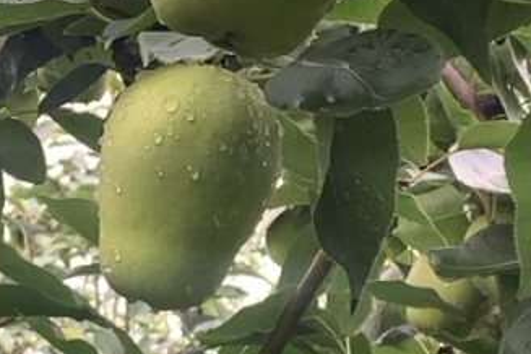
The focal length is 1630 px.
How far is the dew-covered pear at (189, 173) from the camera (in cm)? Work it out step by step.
Edge pixels: (182, 64), (182, 312)
True span ≈ 12.0 cm
Apparent span = 312 − 64 = 248 px
Distance = focal length × true span / apparent span = 1630 × 12.0 / 248 = 78.9 cm
